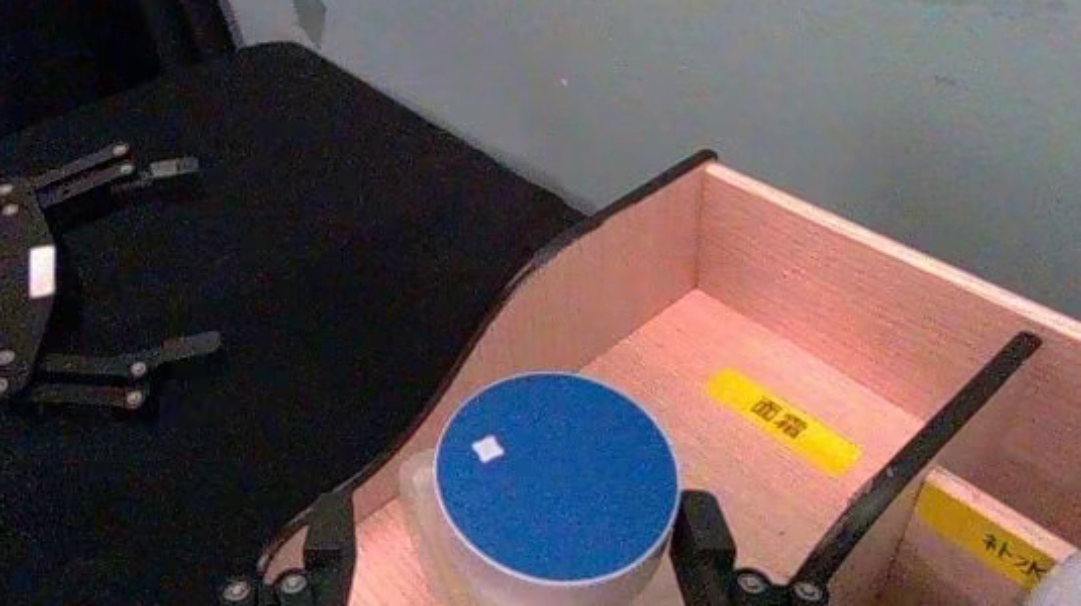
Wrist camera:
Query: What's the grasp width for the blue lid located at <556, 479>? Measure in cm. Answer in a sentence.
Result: The real-world width of the blue lid located at <556, 479> is close to 4.6 cm.
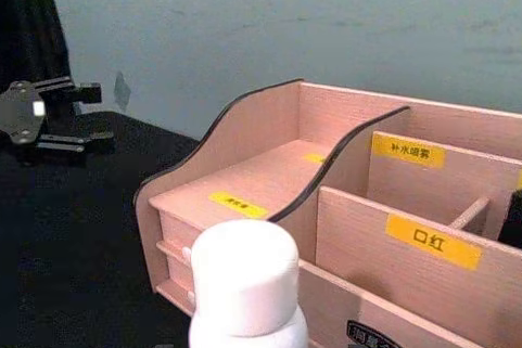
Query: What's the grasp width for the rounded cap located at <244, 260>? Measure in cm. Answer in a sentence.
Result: The real-world width of the rounded cap located at <244, 260> is close to 3.4 cm.
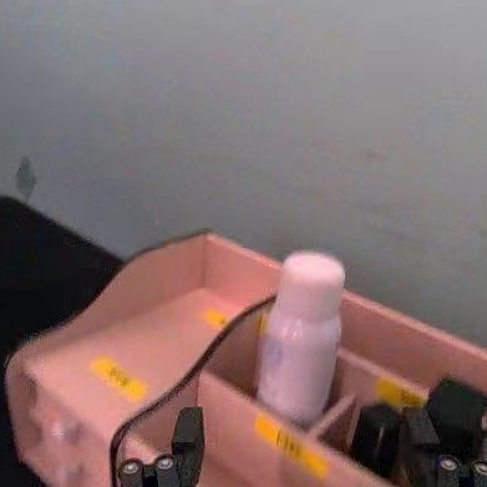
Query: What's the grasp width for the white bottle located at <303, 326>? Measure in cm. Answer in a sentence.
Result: The real-world width of the white bottle located at <303, 326> is close to 4.1 cm.
